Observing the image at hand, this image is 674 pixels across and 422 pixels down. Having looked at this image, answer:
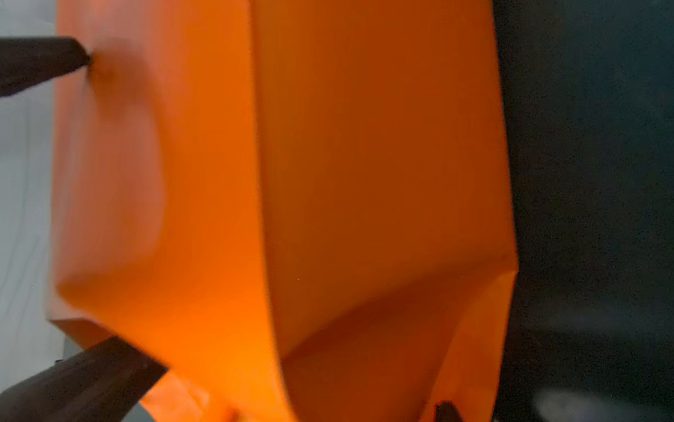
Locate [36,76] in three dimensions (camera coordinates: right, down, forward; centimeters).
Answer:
(-7.7, -3.3, 10.9)

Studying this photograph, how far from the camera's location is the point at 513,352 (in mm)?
93

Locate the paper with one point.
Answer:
(355,233)

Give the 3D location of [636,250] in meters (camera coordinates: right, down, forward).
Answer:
(0.064, 0.008, 0.073)

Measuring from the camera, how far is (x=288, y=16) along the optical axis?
0.157 ft

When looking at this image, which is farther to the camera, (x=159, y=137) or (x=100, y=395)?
(x=100, y=395)

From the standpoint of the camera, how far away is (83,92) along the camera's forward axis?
0.112 metres

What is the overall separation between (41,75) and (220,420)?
135 mm

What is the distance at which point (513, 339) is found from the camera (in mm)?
93

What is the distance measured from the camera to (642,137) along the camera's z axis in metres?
0.073

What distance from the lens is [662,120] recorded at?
7.0 centimetres

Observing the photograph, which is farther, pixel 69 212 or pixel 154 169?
pixel 69 212

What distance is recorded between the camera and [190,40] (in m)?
0.059

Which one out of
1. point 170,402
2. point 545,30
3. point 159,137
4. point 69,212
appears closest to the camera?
point 159,137

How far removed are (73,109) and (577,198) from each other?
0.139 meters

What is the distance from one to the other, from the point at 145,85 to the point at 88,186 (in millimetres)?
39

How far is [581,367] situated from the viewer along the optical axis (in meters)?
0.081

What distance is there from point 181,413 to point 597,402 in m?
0.154
